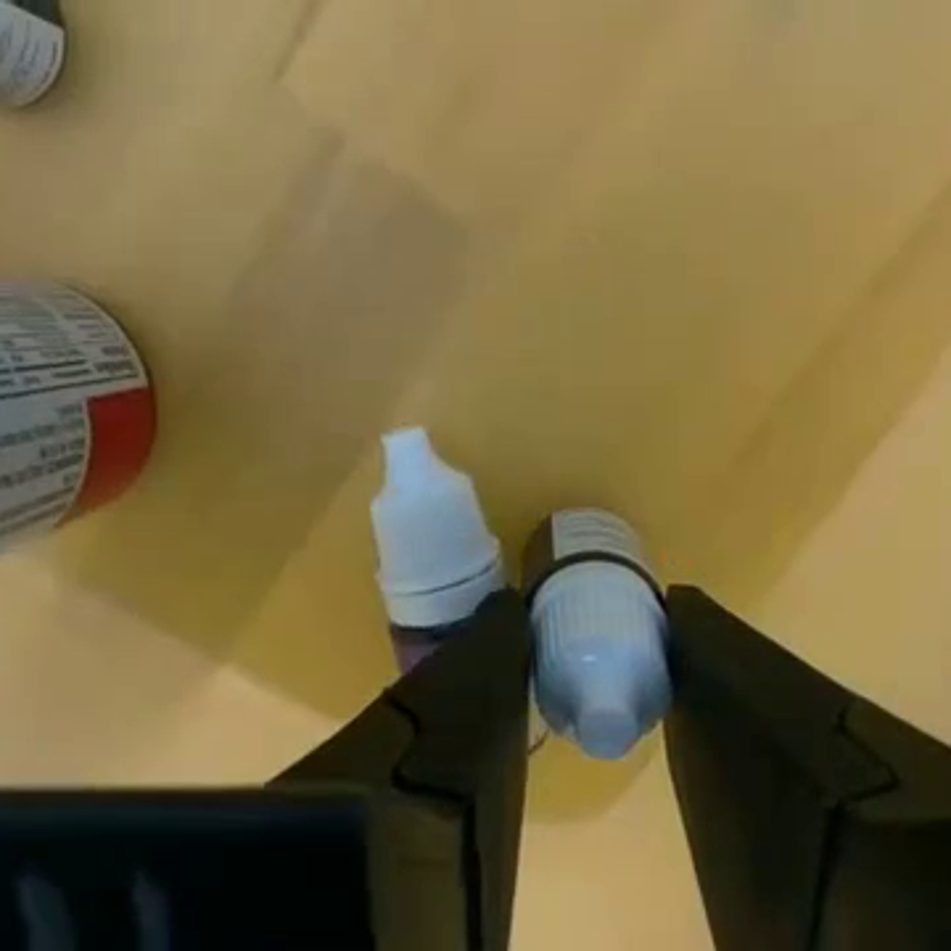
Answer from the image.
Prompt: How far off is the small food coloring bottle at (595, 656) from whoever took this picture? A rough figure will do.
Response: 9 cm

